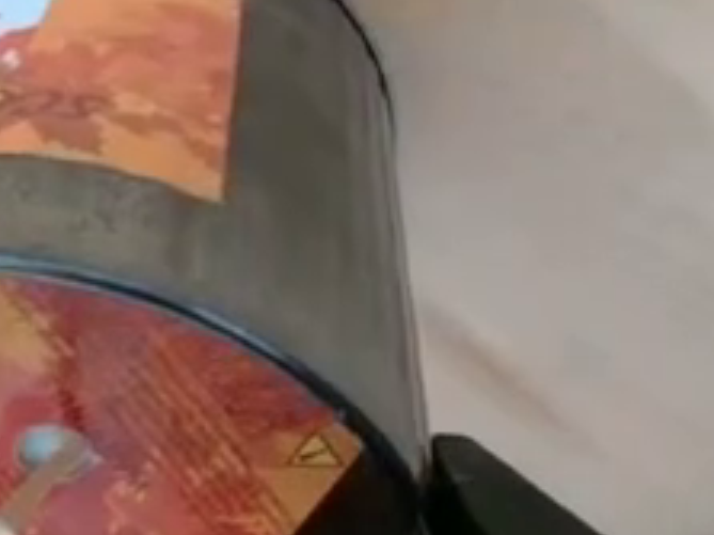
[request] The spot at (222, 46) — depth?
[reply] Close to 4.6 inches.
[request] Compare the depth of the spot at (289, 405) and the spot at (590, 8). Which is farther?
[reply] The spot at (590, 8) sits farther back.
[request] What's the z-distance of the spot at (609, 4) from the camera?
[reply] I'd estimate 6.5 inches.
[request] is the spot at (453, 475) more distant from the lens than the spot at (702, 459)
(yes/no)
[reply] no
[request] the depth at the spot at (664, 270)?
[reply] It's 7.4 inches away.
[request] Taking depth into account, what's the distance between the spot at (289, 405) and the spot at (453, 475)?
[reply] Best guess: 1.2 inches.
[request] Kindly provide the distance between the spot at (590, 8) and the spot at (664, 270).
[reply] Looks like 2.0 inches.
